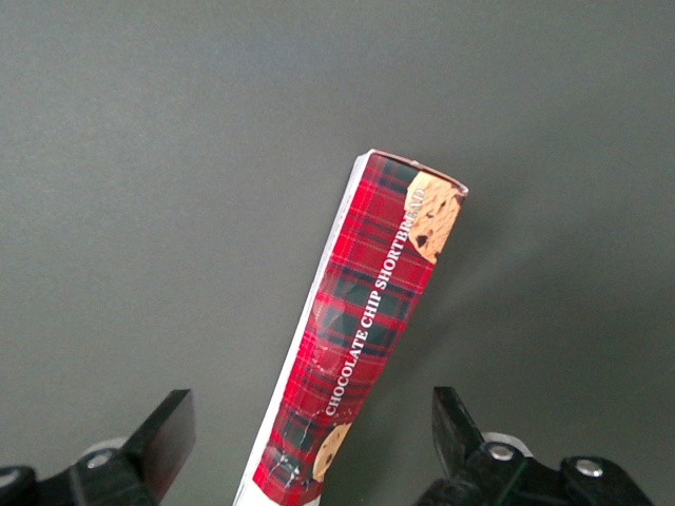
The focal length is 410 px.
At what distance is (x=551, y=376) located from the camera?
0.892ft

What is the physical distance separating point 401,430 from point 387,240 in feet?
0.551

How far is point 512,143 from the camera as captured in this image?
9.43 inches

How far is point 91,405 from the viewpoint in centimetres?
25.2

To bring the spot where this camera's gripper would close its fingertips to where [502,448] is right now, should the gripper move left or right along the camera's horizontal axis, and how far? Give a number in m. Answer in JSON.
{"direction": "right", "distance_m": 0.053}

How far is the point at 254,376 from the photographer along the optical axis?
0.256 m

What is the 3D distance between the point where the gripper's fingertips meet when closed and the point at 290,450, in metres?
0.044

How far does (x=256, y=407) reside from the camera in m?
0.260

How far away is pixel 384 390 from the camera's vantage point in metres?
0.266

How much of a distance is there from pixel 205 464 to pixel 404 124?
246 millimetres

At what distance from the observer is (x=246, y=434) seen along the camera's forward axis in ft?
0.862

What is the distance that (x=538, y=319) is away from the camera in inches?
10.36

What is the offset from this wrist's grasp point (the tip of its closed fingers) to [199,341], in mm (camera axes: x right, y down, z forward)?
(-74, -2, 85)

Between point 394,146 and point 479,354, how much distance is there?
5.65 inches

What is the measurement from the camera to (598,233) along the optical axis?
0.253 metres

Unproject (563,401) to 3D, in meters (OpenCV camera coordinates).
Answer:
(0.151, 0.097, 0.276)

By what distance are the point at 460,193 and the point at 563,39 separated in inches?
5.79

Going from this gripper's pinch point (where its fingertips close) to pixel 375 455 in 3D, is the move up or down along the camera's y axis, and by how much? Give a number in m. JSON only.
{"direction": "down", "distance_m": 0.081}

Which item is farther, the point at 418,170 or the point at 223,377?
the point at 223,377

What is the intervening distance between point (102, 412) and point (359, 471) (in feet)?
0.557

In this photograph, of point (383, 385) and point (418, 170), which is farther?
point (383, 385)

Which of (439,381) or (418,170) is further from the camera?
(439,381)

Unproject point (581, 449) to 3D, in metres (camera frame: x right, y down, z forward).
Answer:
(0.167, 0.132, 0.281)

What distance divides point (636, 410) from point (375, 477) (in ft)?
0.606

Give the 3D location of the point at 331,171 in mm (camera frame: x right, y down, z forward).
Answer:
(-5, -50, 236)
